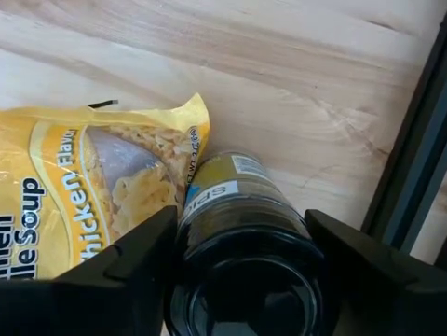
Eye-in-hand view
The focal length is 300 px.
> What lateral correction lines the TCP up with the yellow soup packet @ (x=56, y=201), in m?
It's 0.077 meters to the left.
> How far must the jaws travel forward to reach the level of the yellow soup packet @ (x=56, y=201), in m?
Around 0.019 meters to go.
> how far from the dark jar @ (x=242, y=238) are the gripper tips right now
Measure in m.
The dark jar @ (x=242, y=238) is 0.038 meters away.
